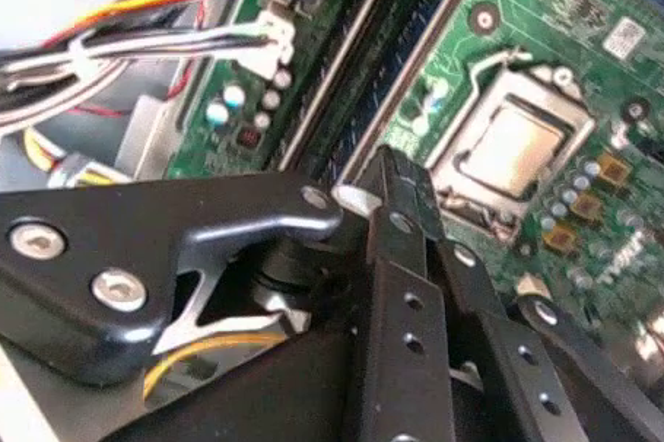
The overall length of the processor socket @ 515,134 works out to 0.07 m.
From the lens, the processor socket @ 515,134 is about 0.23 m away.
